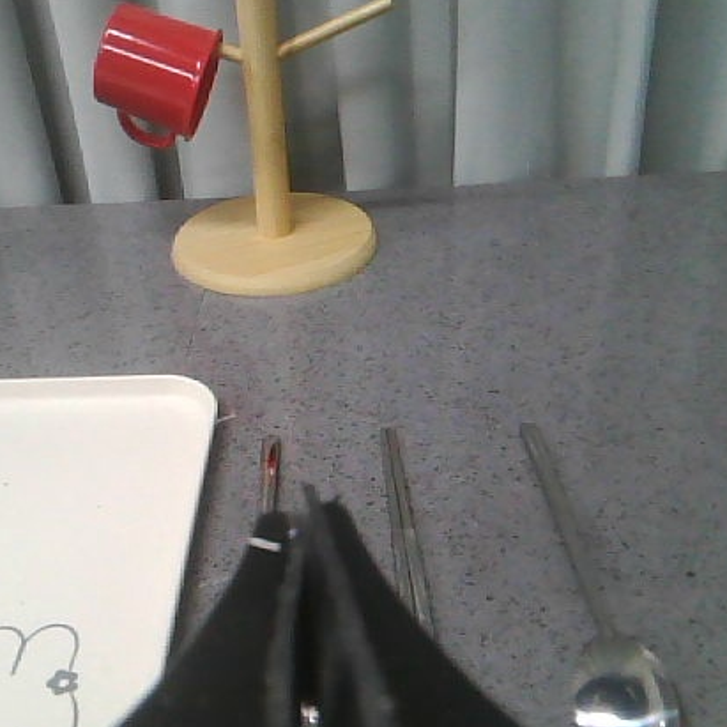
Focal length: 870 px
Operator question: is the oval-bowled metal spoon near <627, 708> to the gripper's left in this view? No.
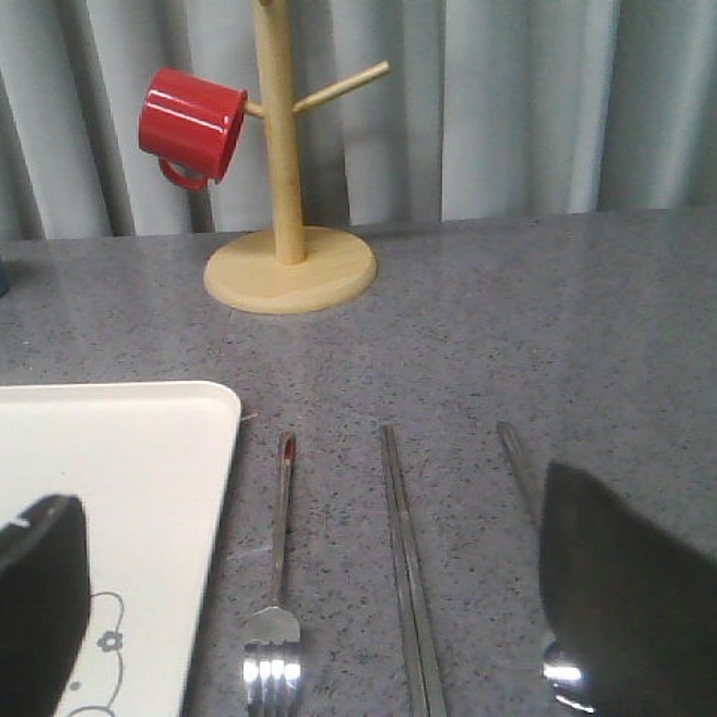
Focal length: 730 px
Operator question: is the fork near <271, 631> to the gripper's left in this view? Yes.
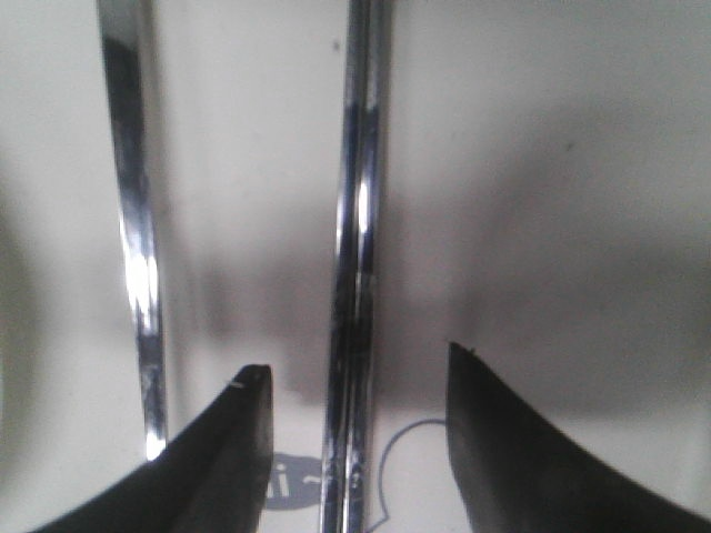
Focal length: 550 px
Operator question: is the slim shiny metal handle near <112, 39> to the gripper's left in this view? Yes.
